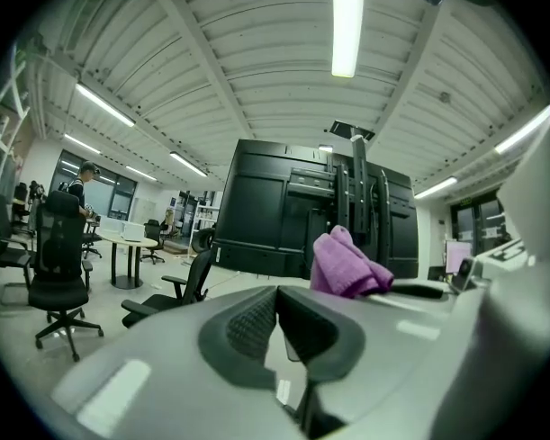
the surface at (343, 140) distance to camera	1.929 meters
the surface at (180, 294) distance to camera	1.049 meters
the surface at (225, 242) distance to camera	0.582 meters
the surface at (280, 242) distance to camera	0.583 meters
